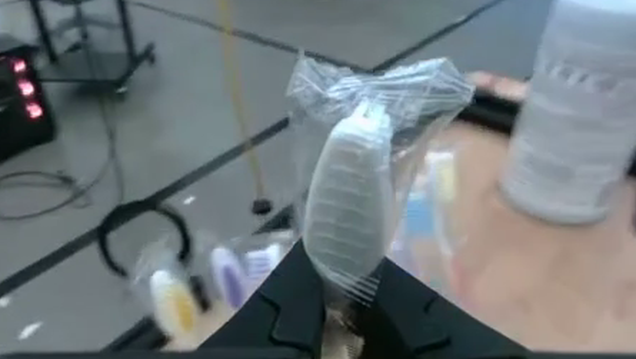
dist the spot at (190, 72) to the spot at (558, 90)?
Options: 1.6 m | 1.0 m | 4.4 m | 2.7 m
2.7 m

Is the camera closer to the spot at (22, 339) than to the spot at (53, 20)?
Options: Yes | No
Yes

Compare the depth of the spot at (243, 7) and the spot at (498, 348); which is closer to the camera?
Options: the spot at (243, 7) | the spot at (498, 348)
the spot at (498, 348)

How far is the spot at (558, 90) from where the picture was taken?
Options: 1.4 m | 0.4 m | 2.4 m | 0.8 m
0.4 m

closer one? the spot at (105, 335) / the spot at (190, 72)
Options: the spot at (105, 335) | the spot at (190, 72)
the spot at (105, 335)

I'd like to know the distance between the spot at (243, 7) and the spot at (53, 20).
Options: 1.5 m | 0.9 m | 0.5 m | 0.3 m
1.5 m

